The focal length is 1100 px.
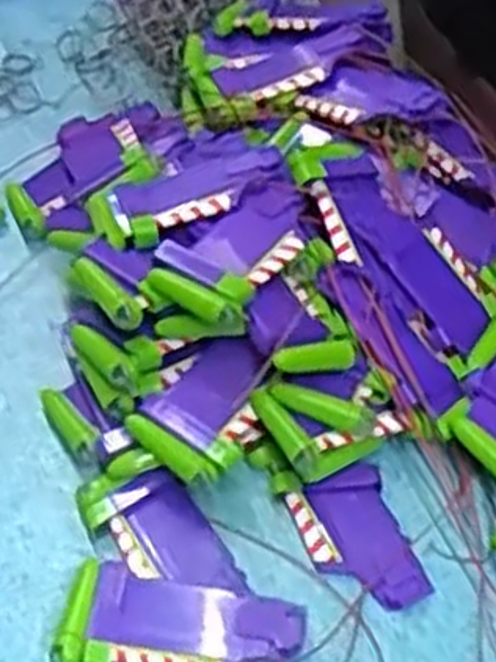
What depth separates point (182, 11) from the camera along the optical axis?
62.6 centimetres

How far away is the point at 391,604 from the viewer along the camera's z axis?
43.2 cm

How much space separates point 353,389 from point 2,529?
156mm

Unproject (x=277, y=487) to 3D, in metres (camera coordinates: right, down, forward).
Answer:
(0.012, 0.065, 0.462)

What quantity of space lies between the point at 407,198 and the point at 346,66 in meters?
0.086

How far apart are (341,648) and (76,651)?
9.8 cm

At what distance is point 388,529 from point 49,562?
13.7cm

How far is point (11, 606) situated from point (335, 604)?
0.125 m

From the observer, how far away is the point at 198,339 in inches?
18.55

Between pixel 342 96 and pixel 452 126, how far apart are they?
5.7 centimetres

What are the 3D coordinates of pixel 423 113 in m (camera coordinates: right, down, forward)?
(0.084, -0.104, 0.520)

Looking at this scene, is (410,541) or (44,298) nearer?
(410,541)

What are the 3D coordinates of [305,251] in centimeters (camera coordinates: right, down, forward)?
(2.5, -3.5, 48.1)

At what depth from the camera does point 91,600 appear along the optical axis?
1.418 feet

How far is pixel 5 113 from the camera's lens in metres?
0.633

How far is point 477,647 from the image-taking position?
1.380ft

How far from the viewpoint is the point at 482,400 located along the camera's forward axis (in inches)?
18.14

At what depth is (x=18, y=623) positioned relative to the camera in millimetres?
431

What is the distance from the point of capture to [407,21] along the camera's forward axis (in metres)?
0.571
